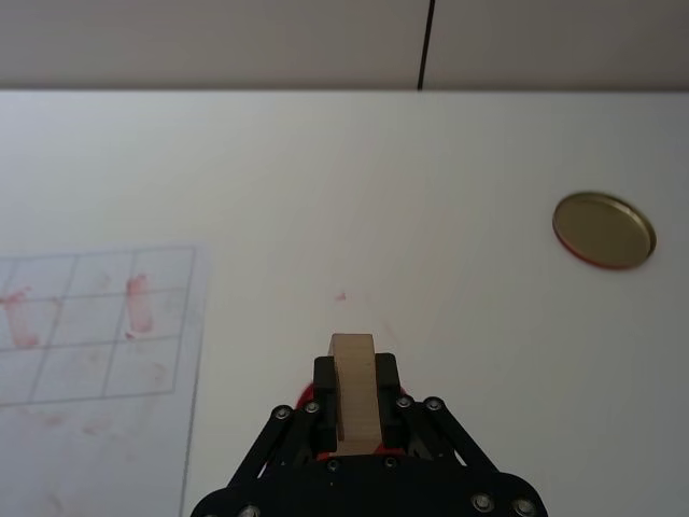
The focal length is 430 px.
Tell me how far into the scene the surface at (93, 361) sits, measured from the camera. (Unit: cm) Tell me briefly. About 25.7cm from the camera.
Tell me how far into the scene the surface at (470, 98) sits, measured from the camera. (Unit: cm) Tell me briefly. About 38.7cm from the camera.
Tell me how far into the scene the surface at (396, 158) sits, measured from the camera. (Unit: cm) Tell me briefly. About 34.9cm from the camera.
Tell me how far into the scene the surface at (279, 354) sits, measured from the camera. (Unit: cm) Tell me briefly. About 25.9cm from the camera.
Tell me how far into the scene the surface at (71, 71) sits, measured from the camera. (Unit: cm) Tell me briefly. About 38.3cm from the camera.
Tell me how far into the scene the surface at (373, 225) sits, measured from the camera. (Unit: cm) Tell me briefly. About 31.3cm from the camera.
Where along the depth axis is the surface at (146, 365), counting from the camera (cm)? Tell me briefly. Roughly 25.5cm.
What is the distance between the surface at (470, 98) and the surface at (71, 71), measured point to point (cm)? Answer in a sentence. The distance is about 36.6cm.
